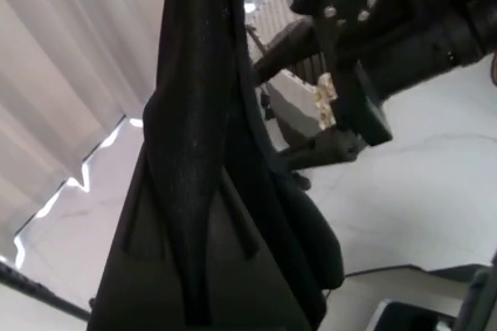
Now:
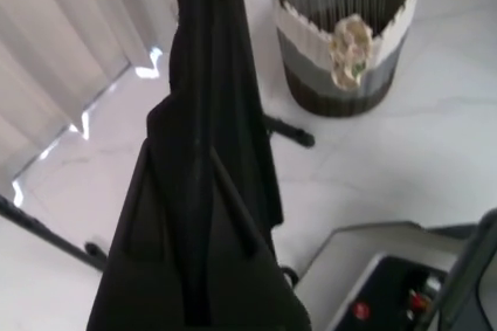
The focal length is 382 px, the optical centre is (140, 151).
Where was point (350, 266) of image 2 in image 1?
[356, 314]
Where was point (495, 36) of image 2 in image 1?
[470, 74]
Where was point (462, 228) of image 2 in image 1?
[463, 269]
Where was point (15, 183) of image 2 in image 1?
[17, 239]
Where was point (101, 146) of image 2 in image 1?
[100, 198]
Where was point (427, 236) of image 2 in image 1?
[430, 279]
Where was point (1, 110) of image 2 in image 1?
[1, 169]
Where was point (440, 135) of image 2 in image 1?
[431, 172]
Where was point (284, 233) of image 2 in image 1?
hidden
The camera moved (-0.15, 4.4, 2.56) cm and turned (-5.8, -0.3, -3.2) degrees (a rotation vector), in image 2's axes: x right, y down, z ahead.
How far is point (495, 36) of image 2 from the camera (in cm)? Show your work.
In image 1: (470, 74)
Lens distortion: too large to triangulate
Depth by eye ≈ 119.0 cm
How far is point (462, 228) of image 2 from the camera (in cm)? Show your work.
In image 1: (463, 269)
Lens distortion: too large to triangulate
Depth by eye ≈ 77.1 cm
